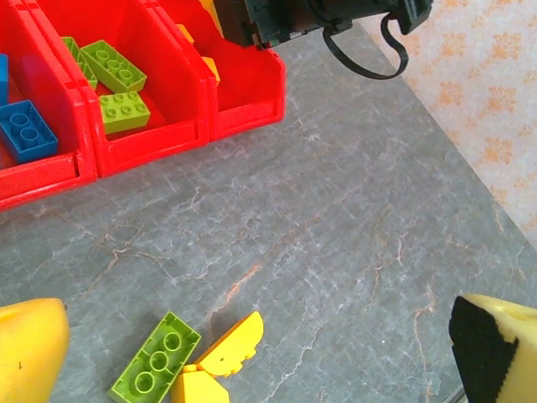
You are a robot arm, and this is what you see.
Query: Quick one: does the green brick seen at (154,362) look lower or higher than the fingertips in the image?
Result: lower
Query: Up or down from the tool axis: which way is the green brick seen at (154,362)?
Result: down
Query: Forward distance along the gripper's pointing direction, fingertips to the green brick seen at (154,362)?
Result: ~0.120 m
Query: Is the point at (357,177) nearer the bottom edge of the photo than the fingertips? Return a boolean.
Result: false
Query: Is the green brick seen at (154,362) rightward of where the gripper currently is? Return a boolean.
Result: false
